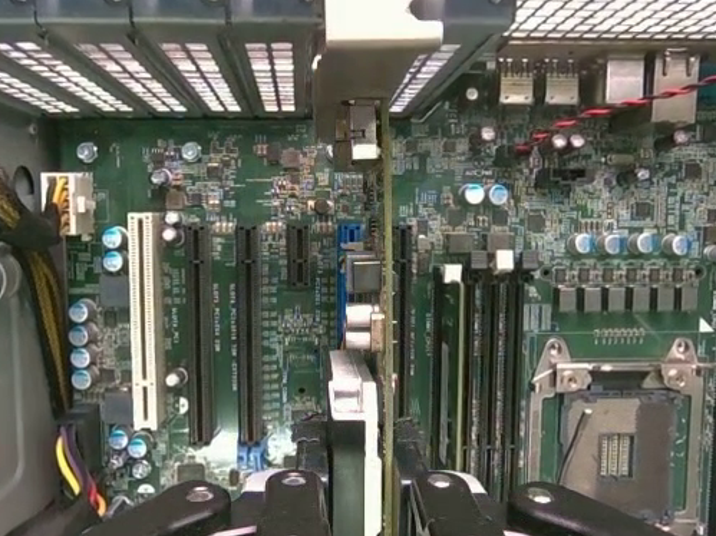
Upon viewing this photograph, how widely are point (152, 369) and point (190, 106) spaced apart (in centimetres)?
10.2

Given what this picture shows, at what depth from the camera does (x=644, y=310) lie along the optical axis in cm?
24.0

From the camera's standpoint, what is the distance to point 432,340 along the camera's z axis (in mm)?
238

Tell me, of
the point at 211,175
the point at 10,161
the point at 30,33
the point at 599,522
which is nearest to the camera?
the point at 599,522

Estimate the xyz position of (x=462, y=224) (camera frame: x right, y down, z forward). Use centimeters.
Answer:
(4.3, -1.8, 23.7)

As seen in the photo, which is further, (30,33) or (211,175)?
(211,175)

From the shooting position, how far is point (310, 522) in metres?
0.090

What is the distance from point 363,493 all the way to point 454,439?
0.385 ft

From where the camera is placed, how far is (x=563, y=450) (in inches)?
9.73

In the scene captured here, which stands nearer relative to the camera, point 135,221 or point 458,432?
point 135,221

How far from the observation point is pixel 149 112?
212mm

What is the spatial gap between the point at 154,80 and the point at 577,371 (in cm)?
19.7

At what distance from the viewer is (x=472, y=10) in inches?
4.87

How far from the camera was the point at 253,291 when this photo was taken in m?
0.228

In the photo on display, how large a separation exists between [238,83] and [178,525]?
0.421ft

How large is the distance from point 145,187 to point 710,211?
9.28 inches

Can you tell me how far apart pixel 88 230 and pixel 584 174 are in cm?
19.7

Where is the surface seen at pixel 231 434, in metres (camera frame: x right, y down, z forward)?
(-0.053, 0.070, 0.234)

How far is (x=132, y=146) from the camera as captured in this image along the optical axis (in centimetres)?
22.1

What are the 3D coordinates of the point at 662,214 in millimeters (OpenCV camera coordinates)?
(128, -23, 245)

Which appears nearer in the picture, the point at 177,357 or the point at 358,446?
the point at 358,446

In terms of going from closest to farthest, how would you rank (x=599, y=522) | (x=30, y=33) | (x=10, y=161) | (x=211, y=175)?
1. (x=599, y=522)
2. (x=30, y=33)
3. (x=10, y=161)
4. (x=211, y=175)

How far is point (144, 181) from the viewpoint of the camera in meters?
0.223
